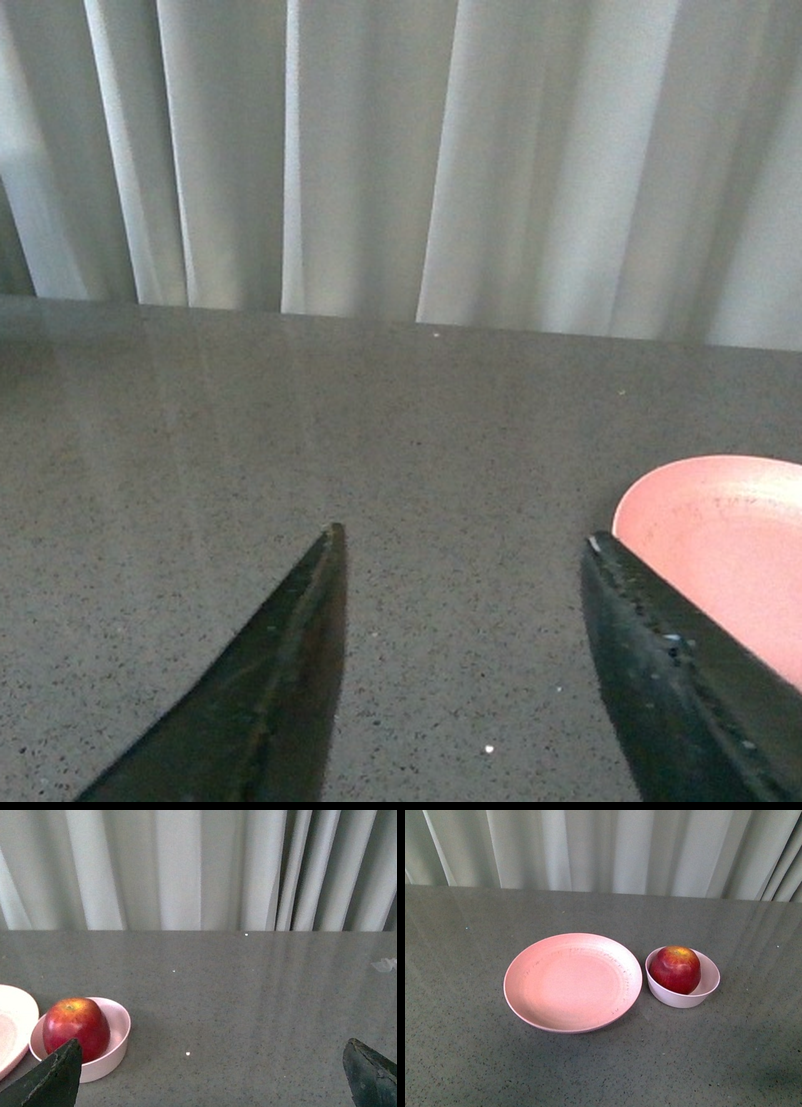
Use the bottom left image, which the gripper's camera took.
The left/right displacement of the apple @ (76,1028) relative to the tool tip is one hundred thirty millimetres to the left.
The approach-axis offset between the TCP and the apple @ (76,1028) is one hundred ninety-eight millimetres.
